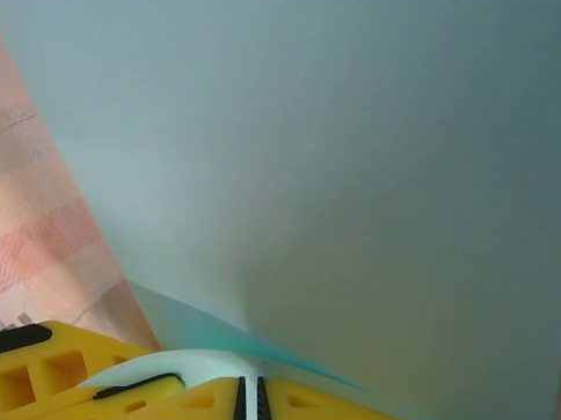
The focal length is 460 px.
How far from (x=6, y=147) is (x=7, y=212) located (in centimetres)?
5.9

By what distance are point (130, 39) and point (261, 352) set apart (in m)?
0.061

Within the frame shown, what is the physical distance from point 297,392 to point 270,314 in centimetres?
1.5

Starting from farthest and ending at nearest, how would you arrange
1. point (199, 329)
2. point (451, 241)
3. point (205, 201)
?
point (199, 329) > point (205, 201) > point (451, 241)

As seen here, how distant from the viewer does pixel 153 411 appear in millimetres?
71

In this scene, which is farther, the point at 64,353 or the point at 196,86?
the point at 64,353

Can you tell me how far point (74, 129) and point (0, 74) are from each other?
4.0 cm

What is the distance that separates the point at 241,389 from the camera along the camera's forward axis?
0.272ft

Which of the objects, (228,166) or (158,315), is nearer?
(228,166)

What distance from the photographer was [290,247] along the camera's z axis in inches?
2.62

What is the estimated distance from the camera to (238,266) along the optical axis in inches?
3.11

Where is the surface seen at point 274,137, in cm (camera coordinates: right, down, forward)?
(-0.1, -0.9, 5.8)

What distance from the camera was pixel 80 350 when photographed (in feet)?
0.384

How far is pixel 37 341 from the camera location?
11.5 centimetres

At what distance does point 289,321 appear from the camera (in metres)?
0.077

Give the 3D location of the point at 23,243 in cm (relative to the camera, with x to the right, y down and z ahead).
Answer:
(-11.8, 1.5, 19.9)

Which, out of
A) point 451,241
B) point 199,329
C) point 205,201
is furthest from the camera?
point 199,329

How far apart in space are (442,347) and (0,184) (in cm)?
18.2

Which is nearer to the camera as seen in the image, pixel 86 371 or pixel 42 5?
pixel 42 5

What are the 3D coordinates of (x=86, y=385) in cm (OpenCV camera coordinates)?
(-5.0, 4.5, 11.1)

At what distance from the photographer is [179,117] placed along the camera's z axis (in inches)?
2.72

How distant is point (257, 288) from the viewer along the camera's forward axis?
78 mm

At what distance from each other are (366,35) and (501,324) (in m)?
0.033
